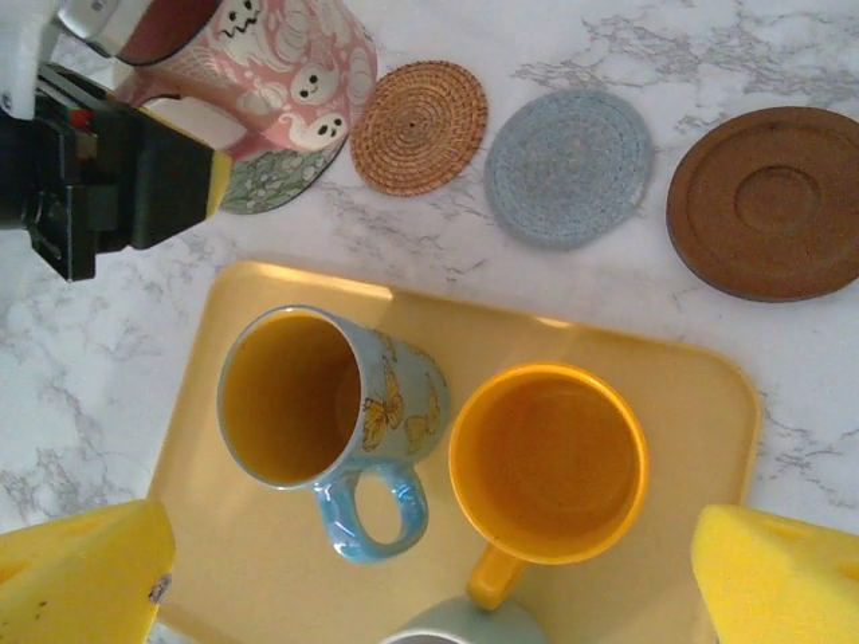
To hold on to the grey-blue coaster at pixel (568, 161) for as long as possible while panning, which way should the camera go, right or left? right
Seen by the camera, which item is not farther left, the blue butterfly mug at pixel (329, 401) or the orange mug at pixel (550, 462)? the orange mug
